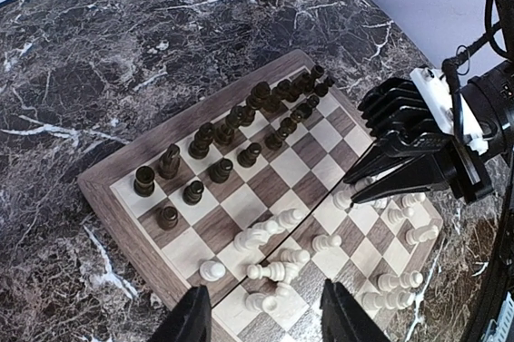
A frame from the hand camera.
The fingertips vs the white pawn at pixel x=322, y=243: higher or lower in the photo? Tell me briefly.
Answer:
In the photo, the fingertips appear lower than the white pawn at pixel x=322, y=243.
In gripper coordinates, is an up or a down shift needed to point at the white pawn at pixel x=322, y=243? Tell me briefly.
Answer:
Go down.
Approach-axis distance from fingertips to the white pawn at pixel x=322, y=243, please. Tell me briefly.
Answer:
About 0.131m, forward only.
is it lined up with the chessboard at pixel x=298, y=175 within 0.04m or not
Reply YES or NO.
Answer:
NO
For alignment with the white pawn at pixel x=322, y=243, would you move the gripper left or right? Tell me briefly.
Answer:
Right, no doubt.
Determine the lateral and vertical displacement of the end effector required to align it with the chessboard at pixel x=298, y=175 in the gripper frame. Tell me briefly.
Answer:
Go 0.033m right and 0.065m down.
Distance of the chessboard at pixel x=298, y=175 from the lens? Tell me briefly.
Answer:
It's about 0.288m away.
